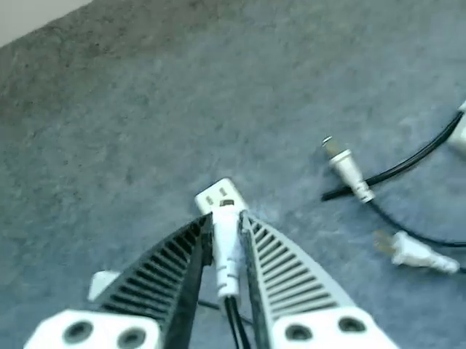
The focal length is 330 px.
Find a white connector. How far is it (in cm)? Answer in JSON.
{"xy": [342, 161], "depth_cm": 23.9}
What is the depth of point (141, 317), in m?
0.08
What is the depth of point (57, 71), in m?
0.32
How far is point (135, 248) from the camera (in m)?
0.26
